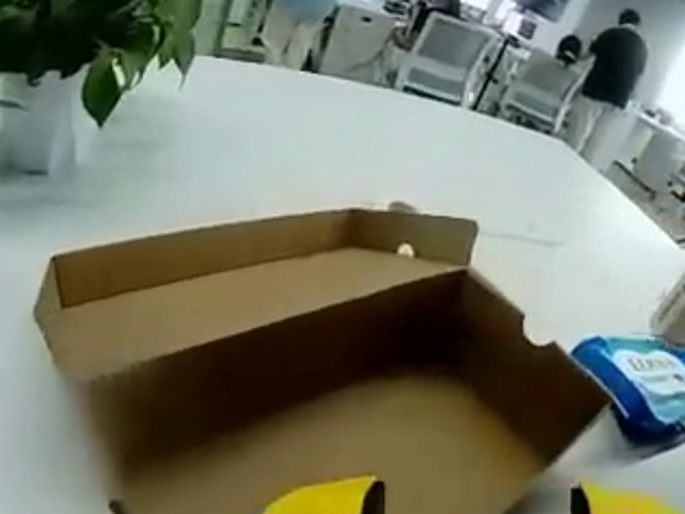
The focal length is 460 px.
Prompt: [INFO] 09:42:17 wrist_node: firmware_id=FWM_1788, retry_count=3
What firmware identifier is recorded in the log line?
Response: FWM_1788

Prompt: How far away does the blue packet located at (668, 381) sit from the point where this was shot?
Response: I'd estimate 0.35 m.

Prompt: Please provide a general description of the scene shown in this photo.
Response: An open, empty brown cardboard box rests on a white table, with a blue packet to its right and a green leafy plant to its upper left. In the background is an office area with chairs and several people. Two yellow gripper tips are visible at the bottom edge of the photo.

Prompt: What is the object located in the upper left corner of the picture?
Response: It is a green leafy plant in a white pot.

